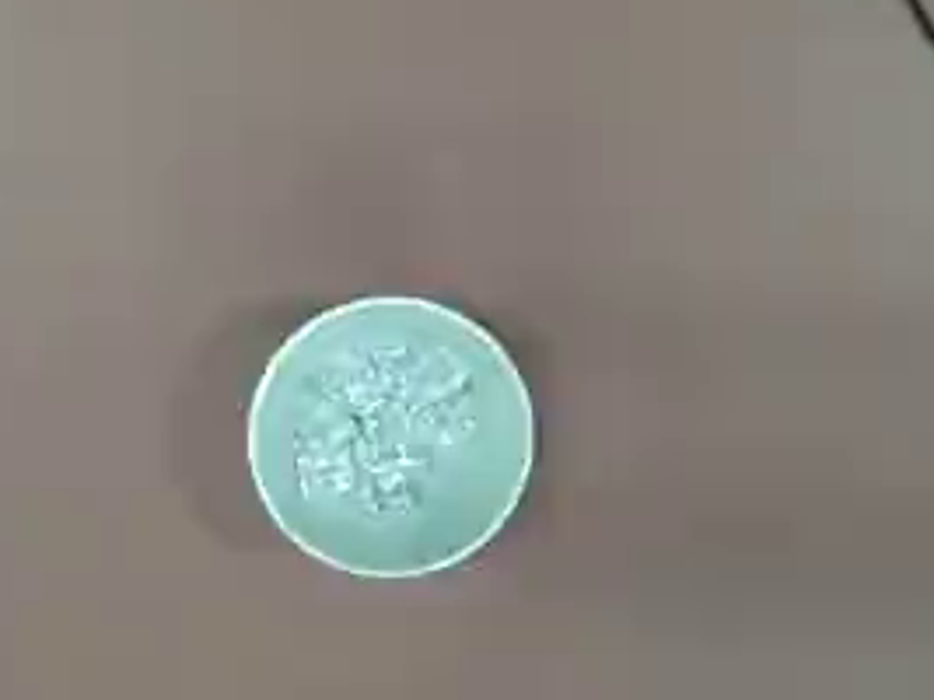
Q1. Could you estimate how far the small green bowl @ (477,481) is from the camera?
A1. about 60.9 cm

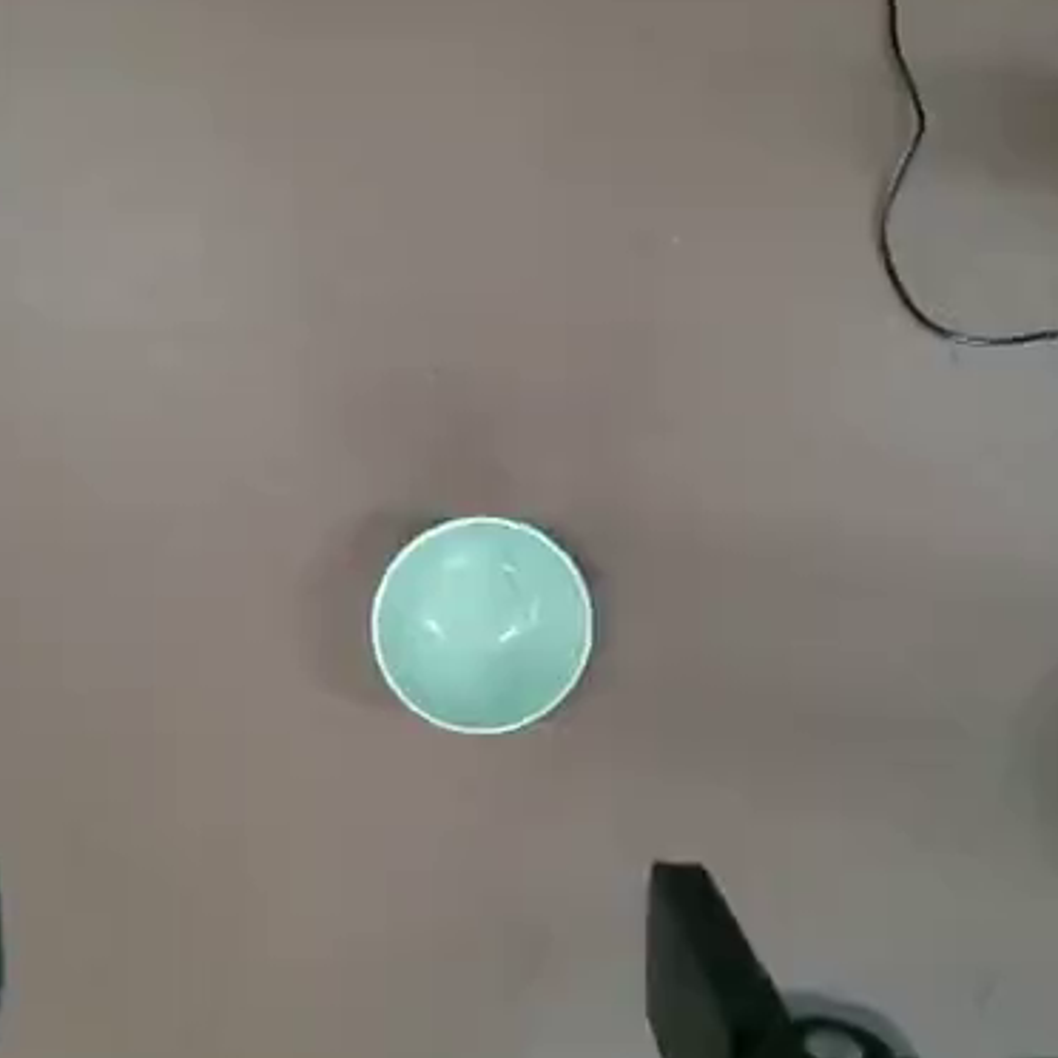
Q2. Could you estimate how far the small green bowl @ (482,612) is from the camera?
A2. about 64.3 cm

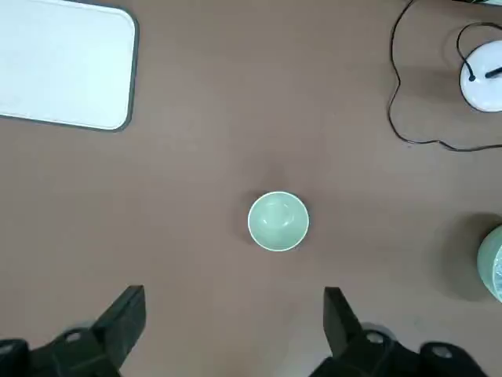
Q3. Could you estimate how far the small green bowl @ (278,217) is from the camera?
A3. about 64.2 cm

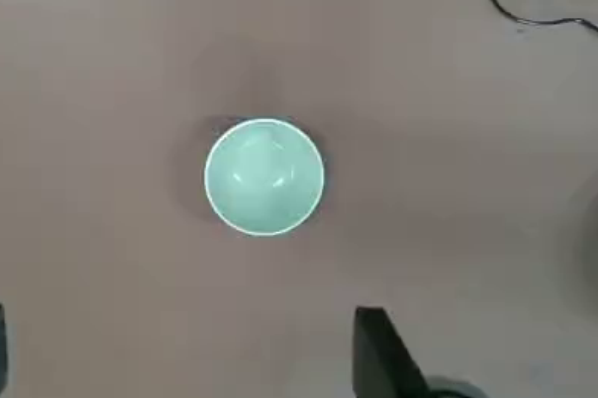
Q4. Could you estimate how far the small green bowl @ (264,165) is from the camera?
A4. about 63.7 cm

